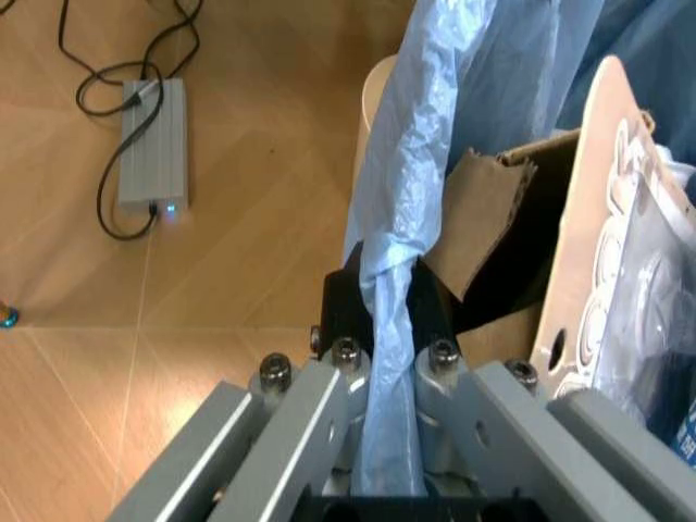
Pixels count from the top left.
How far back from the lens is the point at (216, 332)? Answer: 73.0 cm
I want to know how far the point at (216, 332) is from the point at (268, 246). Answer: 17.9 cm
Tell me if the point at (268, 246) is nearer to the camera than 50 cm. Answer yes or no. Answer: no
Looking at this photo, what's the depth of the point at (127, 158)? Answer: 76.4 cm
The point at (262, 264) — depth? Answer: 78.9 cm
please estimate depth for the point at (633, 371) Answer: 10.4 cm
